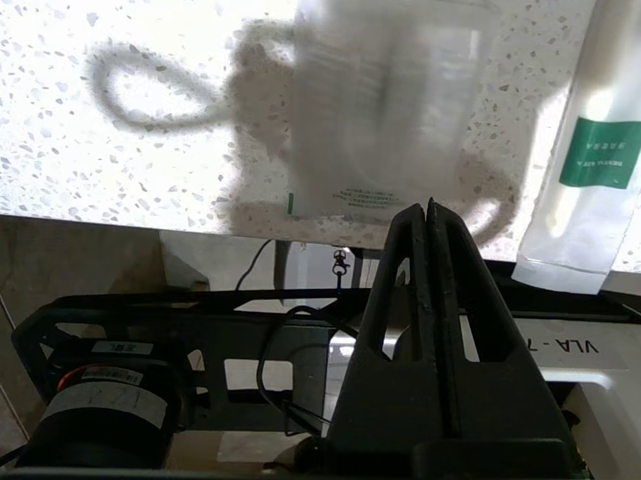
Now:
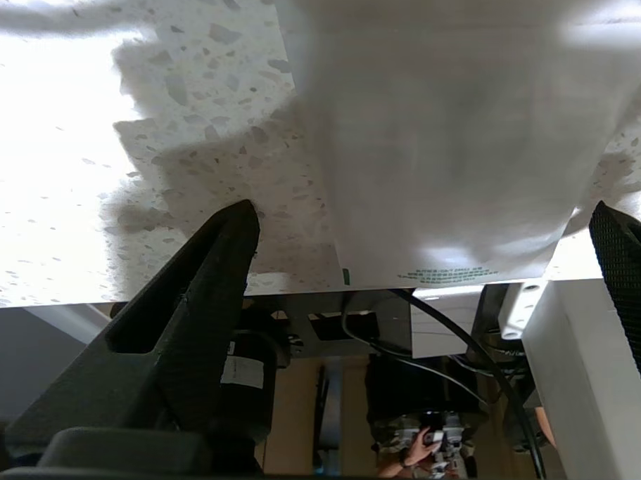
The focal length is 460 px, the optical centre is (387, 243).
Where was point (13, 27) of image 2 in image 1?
out of view
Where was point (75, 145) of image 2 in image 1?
[131, 33]
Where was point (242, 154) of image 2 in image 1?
[243, 66]
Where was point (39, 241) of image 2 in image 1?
[51, 126]
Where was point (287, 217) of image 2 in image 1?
[258, 136]
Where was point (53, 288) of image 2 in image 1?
[30, 190]
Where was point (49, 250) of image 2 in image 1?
[54, 138]
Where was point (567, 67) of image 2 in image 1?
[450, 36]
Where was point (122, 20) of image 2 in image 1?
out of view
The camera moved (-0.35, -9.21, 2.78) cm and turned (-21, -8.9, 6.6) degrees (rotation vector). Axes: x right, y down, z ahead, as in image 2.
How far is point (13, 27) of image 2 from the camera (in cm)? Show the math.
Match in image 1: out of view, so can't triangulate
Depth by eye ≈ 8.0 cm
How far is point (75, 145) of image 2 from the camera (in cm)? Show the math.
Match in image 1: (131, 33)
Lens distortion: small
Corrected for the turn = (131, 33) rotated by (21, 8.9, -6.6) degrees = (130, -154)
Shift in y = -154 - 145 = -299 px
Pixels from centre = -154 - 243 = -397 px
Depth = (focal length · move down - pixels from centre · move ahead) / shift = (460 · (-9.21) - (-397) · 2.78) / (-299) = (-4236.6 - (-1103.66)) / (-299) = -3132.94 / (-299) = 10.5 cm
